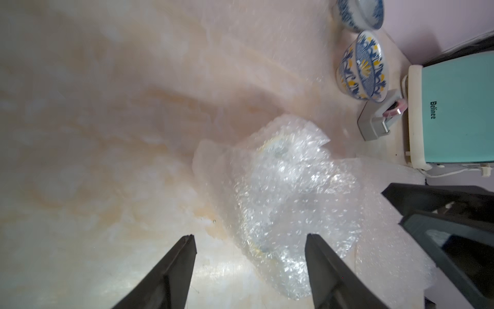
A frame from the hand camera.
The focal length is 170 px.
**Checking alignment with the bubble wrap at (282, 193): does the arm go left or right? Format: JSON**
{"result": "right"}

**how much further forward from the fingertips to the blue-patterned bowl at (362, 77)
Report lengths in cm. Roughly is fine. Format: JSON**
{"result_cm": 23}

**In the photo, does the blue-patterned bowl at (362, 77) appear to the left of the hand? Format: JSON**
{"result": false}

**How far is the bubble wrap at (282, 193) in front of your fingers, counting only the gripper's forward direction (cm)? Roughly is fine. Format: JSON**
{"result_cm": 6}

